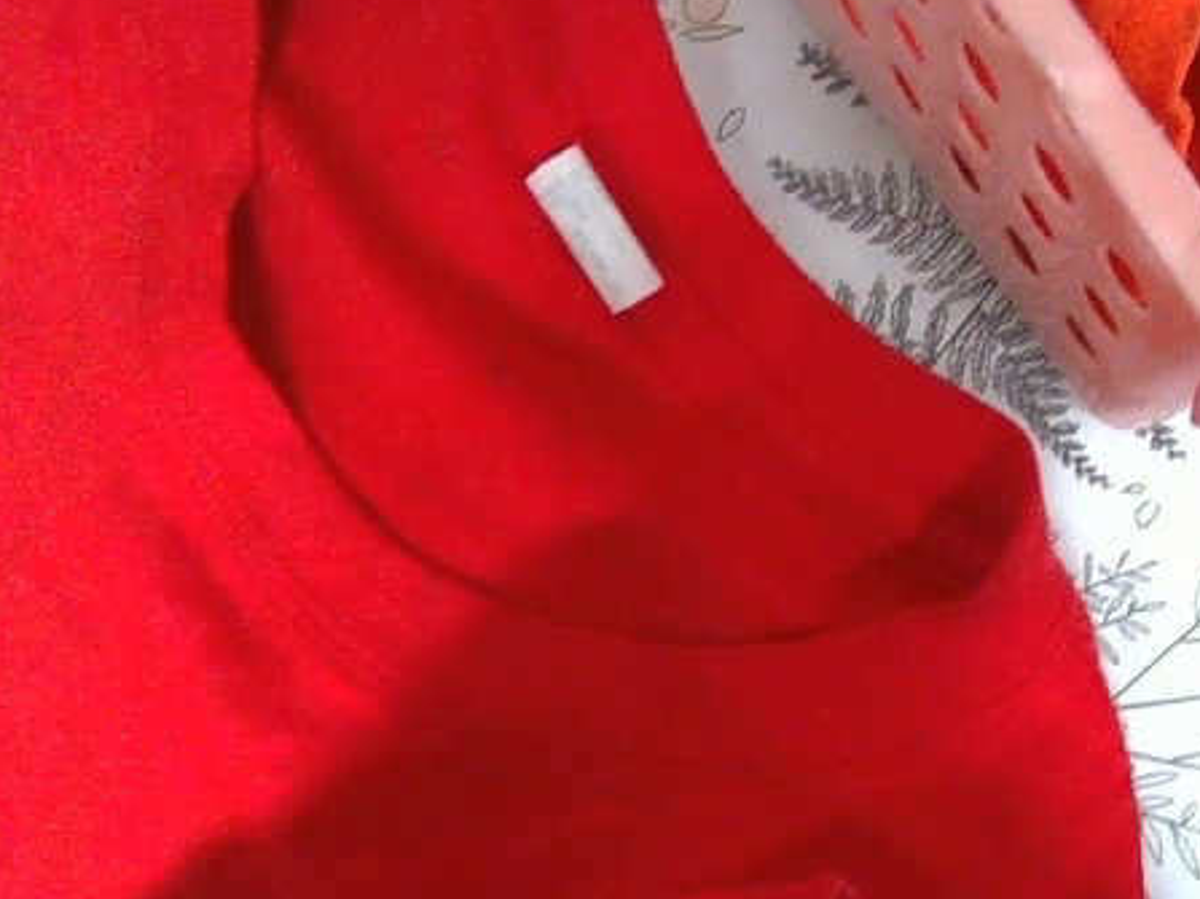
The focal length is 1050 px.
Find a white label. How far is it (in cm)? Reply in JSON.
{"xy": [597, 226], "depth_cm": 17.3}
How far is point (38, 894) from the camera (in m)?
0.189
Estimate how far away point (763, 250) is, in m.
0.172
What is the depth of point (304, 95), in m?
0.182
